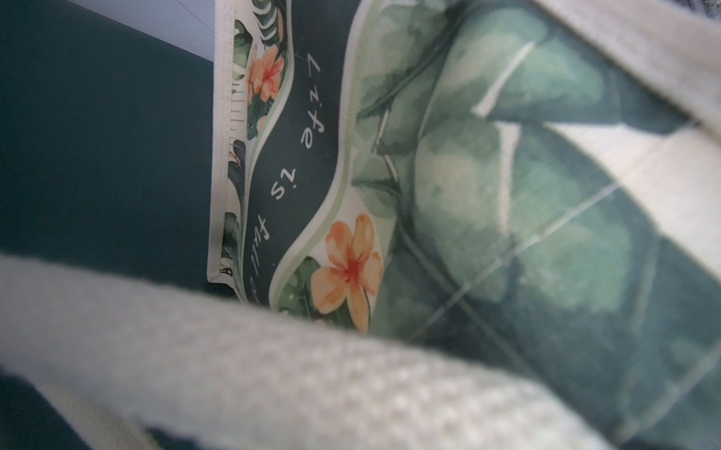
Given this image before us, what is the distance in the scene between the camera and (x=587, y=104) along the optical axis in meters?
0.053

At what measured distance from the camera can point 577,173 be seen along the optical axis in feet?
0.174

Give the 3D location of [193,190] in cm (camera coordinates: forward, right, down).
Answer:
(33.2, -20.9, -4.2)

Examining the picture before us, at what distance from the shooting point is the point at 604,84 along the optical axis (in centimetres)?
5.2

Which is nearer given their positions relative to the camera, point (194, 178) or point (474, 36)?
point (474, 36)

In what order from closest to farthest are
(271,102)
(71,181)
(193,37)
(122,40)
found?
(271,102)
(71,181)
(122,40)
(193,37)

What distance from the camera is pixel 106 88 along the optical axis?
34.4cm

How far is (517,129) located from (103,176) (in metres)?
0.388

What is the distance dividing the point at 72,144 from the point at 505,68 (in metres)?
0.418

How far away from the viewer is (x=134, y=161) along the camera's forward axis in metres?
0.313

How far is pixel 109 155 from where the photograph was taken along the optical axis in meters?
0.301

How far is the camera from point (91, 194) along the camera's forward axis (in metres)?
0.271

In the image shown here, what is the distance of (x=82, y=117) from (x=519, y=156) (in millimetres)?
451

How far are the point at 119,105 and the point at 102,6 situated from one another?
0.739 feet

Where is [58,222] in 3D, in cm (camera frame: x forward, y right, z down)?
(24.6, -27.8, -0.3)

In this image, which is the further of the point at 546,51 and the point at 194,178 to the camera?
the point at 194,178

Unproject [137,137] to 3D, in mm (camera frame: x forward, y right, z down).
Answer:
(331, -280, -104)

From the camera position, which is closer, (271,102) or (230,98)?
(271,102)

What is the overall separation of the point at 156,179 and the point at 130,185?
0.025 m

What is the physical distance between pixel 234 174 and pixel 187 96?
0.989ft

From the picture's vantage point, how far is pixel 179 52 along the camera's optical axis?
0.448 meters

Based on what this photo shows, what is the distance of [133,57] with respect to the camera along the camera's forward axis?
0.393 meters

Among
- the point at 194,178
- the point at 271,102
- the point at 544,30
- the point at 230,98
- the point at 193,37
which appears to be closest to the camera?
the point at 544,30
